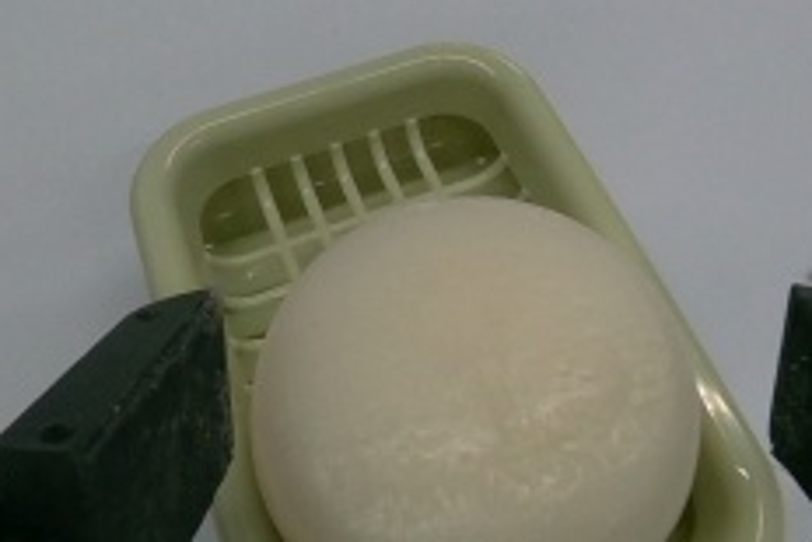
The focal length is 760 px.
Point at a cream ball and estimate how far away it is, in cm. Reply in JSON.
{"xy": [477, 421], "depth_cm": 10.3}
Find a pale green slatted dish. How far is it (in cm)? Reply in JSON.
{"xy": [432, 124], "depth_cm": 16.8}
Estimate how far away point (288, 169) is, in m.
0.162
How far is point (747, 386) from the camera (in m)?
0.162
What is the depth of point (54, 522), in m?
0.066
